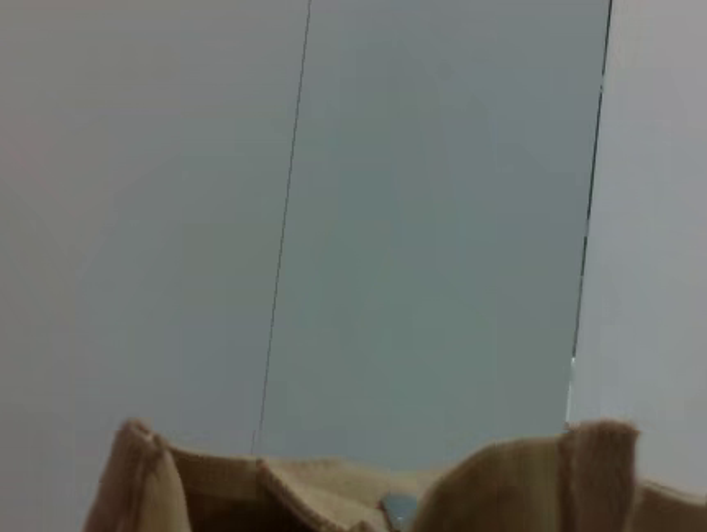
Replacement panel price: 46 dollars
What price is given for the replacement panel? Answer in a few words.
46 dollars
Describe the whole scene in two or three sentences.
Most of the view is a smooth grey surface, split into sections by two dark, nearly upright lines. Along the bottom are soft-looking brown folds, with a small blue-grey piece showing among them.
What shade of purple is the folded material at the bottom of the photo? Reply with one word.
Brown
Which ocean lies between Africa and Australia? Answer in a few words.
The Indian Ocean
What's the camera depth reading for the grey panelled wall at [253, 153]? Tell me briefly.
The grey panelled wall at [253, 153] sits about 24.7 inches away.
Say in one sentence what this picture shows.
Brown folded material runs along the bottom of the view, in front of a plain pale grey surface divided by two thin, slanting lines.
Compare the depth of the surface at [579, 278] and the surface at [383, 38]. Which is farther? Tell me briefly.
The surface at [579, 278], it's more distant.
